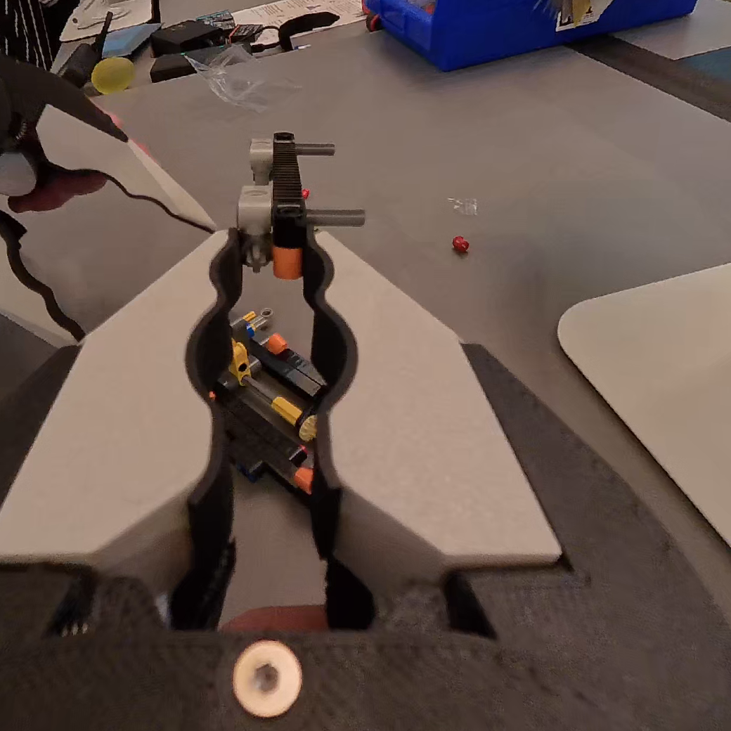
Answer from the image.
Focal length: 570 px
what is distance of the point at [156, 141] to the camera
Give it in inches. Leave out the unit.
19.7
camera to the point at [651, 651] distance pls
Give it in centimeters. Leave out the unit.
6.5
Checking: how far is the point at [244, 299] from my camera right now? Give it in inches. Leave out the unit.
13.2
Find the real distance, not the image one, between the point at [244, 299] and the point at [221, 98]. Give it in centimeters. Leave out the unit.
32.5
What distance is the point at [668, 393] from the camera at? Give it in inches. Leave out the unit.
10.7
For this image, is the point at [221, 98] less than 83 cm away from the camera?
Yes.
